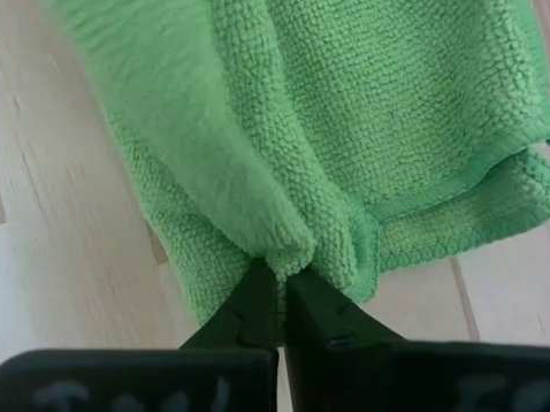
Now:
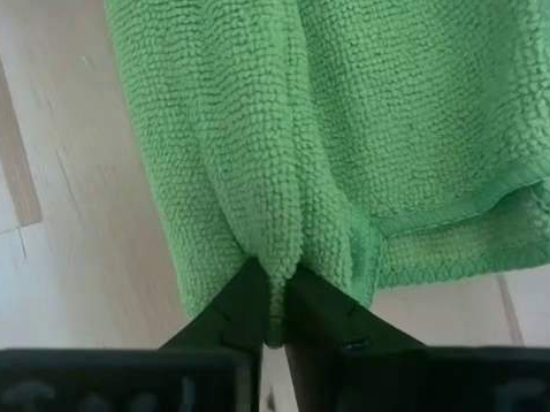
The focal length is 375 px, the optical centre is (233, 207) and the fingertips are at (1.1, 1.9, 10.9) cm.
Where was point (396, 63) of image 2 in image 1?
[369, 56]
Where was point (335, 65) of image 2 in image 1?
[311, 62]
